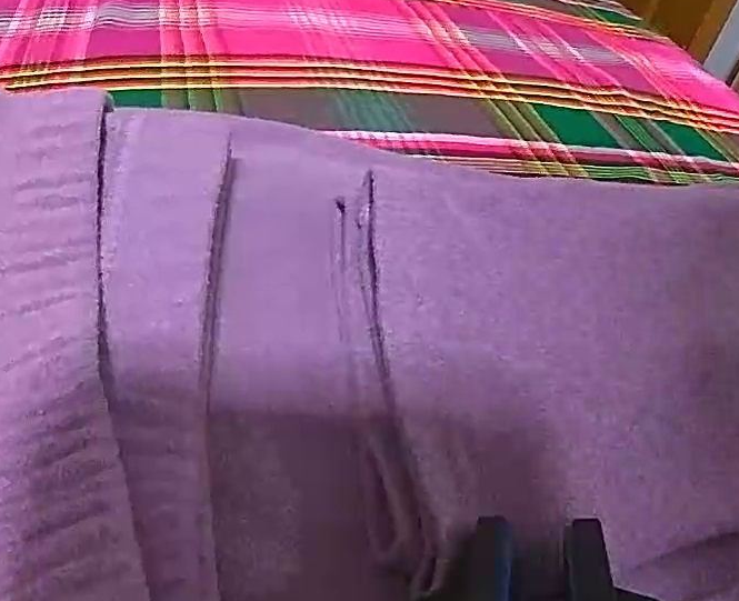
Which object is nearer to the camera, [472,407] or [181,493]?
[181,493]

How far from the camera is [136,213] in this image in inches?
5.86

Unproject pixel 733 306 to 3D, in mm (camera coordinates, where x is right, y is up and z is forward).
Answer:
(100, 0, 170)

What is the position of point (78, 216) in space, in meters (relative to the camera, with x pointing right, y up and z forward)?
(-0.066, 0.019, 0.142)

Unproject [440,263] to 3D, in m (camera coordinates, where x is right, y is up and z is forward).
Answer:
(0.017, 0.009, 0.168)

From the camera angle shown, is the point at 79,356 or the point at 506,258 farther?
the point at 506,258

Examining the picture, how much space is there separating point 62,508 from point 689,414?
133 millimetres

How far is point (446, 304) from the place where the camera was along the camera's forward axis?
15.9 cm

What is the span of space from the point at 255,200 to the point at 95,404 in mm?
86

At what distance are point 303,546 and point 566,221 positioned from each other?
0.380ft

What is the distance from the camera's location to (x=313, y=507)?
127 mm

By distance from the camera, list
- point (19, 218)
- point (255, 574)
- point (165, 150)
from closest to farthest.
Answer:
point (255, 574), point (19, 218), point (165, 150)

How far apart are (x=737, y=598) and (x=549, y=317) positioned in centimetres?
7.9

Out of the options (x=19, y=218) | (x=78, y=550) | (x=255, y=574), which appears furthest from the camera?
(x=19, y=218)

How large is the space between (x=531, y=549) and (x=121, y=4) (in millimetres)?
315

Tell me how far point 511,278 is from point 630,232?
0.149ft

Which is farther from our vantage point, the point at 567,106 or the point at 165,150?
the point at 567,106

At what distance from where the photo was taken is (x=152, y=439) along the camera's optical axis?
116 mm

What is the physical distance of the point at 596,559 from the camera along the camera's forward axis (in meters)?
0.095

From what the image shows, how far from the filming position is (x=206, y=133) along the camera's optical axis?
169 millimetres

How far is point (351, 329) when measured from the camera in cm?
15.7

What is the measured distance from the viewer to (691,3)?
2.832 feet

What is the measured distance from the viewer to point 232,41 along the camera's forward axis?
293 mm
